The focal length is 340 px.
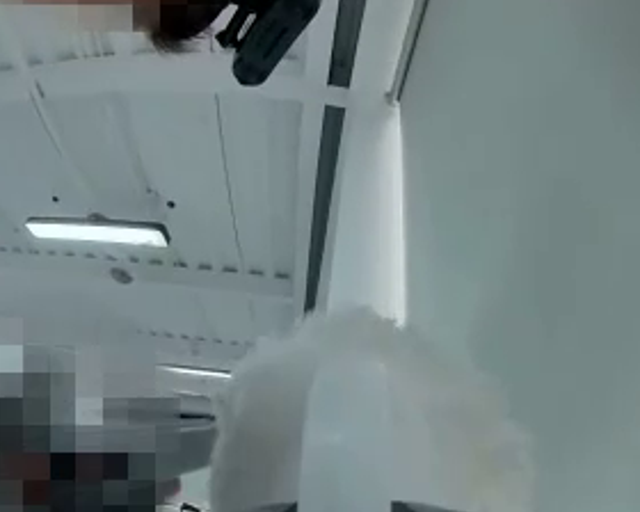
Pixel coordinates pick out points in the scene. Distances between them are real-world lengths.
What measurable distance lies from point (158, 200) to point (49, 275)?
6.638 ft

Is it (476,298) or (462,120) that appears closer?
(476,298)

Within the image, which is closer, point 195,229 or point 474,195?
point 474,195

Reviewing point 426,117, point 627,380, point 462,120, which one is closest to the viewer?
point 627,380

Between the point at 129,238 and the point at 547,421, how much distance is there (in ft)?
8.478

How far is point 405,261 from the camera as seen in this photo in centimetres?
82.0

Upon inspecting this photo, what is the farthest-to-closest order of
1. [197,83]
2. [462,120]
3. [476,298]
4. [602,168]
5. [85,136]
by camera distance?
1. [85,136]
2. [197,83]
3. [462,120]
4. [476,298]
5. [602,168]

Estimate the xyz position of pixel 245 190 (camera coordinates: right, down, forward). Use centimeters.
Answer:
(-49.5, -44.0, 232.3)

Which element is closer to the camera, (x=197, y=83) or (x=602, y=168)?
(x=602, y=168)

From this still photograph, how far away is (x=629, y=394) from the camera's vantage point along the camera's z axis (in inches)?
5.86

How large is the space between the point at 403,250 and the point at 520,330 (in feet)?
1.939

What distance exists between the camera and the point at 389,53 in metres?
1.226

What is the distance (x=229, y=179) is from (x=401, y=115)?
4.381 feet

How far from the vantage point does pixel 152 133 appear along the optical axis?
6.587 feet

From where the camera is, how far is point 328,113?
1.756 m

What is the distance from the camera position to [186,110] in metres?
1.882

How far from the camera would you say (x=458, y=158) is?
558mm

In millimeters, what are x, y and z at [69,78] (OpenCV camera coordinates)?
(-1278, -953, 1548)

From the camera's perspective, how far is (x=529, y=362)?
0.264 metres

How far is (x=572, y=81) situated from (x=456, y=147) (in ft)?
1.030

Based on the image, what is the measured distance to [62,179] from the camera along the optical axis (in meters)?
2.272

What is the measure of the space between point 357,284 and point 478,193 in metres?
0.430

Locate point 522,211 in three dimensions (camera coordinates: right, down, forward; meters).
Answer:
(0.208, -0.053, 0.327)
